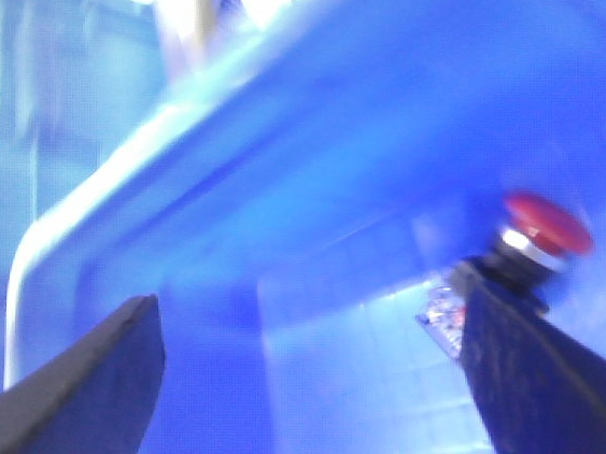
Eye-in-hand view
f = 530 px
the red-capped button seen at (557, 232) grip opening: 1.9 cm
depth reading for the red-capped button seen at (557, 232): 22.0 cm
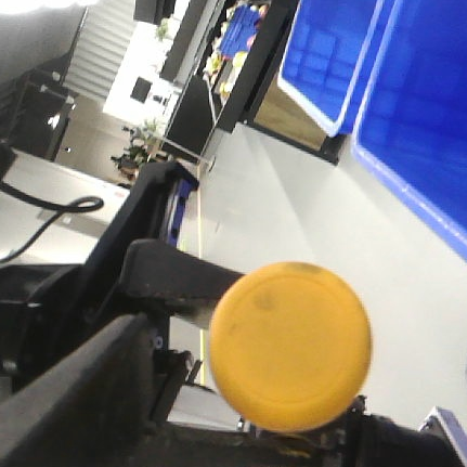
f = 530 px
the yellow-capped button seen at (289, 328) grip opening: 3.7 cm
depth reading for the yellow-capped button seen at (289, 328): 12.3 cm
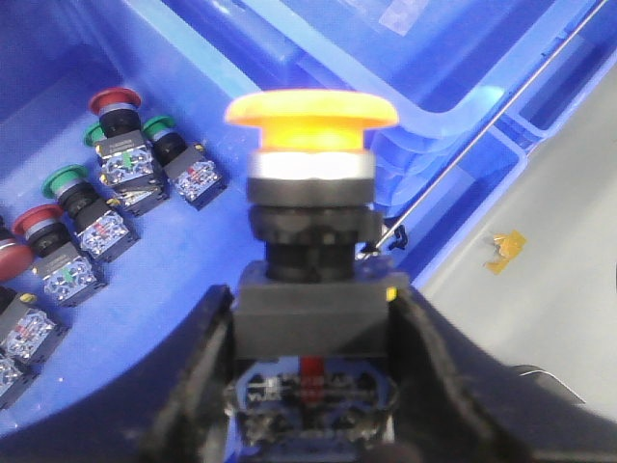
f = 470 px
depth reading for the yellow-capped button seen at (296, 120): 9.5 cm
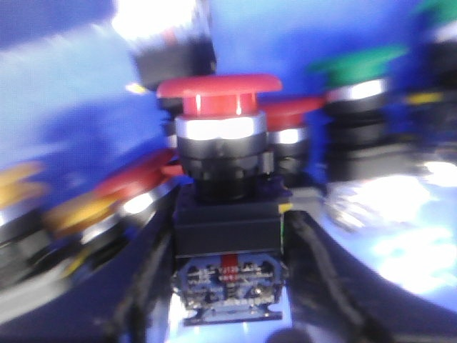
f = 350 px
depth reading for the red-capped button seen at (213, 96): 10.0 cm
